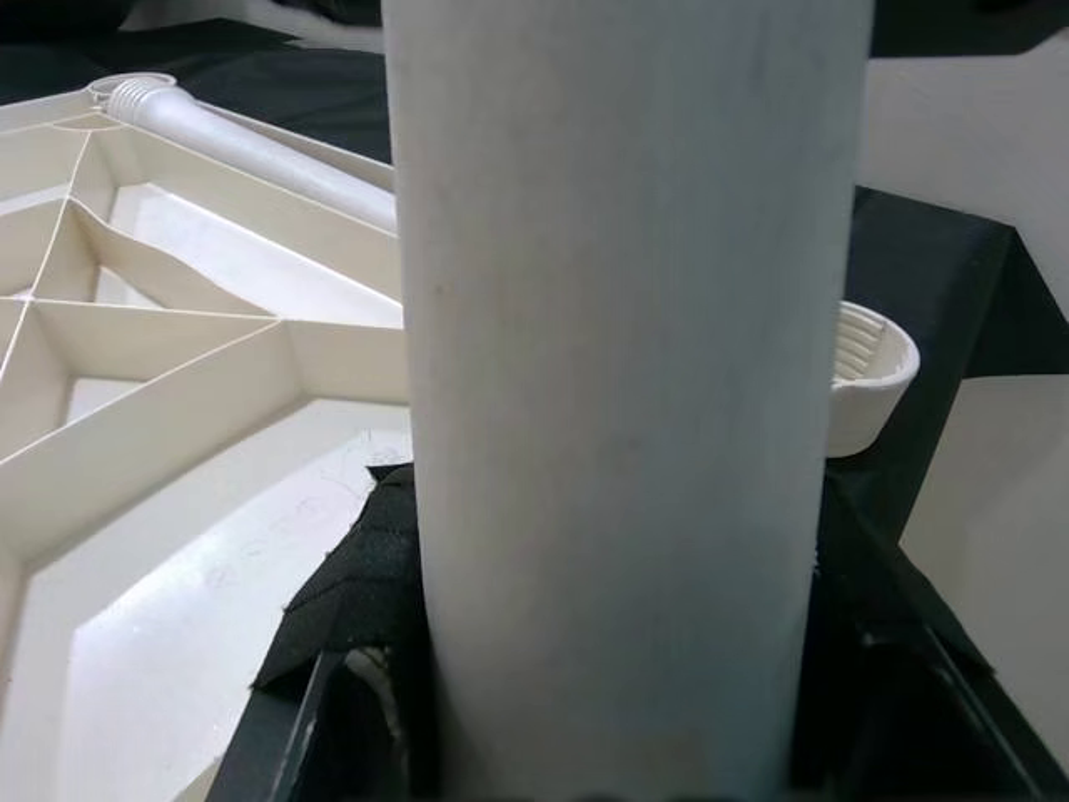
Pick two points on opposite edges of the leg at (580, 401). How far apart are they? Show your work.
True span: about 3.5 cm
Opposite edges: (411, 401), (825, 401)
Span in pixels = 825 - 411 = 414 px
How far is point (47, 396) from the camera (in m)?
0.236
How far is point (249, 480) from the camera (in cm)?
22.1
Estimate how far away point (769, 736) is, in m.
0.062
